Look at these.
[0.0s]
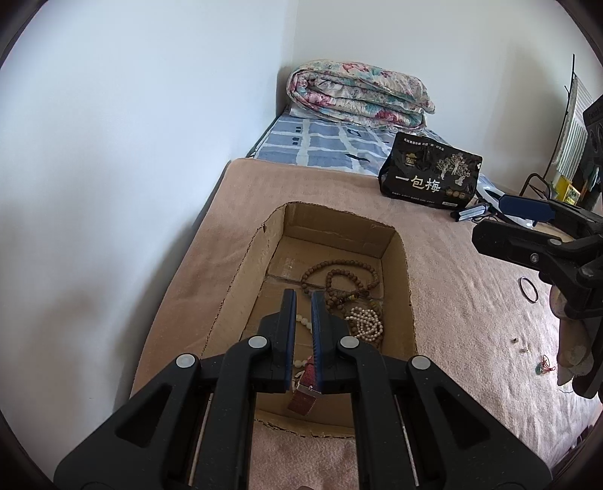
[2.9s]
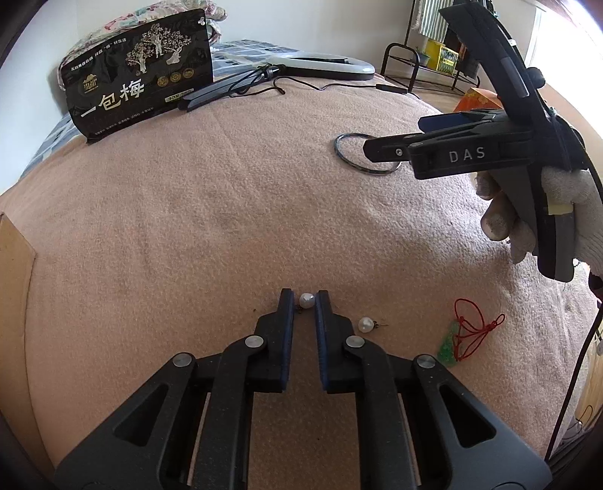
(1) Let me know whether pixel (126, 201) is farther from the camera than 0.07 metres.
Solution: yes
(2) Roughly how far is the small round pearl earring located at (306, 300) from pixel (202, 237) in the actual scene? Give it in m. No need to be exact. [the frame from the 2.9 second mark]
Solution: 0.08 metres
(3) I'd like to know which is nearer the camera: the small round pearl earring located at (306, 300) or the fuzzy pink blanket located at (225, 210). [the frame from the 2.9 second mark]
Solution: the small round pearl earring
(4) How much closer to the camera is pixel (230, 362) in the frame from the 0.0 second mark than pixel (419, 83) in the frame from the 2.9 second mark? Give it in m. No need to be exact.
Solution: 1.55 metres
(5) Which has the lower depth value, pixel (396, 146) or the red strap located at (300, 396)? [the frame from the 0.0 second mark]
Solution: the red strap located at (300, 396)
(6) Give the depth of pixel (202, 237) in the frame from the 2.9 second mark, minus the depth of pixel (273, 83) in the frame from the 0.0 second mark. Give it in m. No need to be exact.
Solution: -0.67 metres
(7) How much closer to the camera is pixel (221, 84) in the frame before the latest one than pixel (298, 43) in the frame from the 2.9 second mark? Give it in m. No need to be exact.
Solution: 0.84 metres
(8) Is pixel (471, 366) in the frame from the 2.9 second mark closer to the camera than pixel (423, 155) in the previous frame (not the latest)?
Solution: yes
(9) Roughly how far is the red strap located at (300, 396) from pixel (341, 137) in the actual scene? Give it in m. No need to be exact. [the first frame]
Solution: 0.85 metres
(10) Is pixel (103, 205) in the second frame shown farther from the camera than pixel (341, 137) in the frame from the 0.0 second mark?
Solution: no
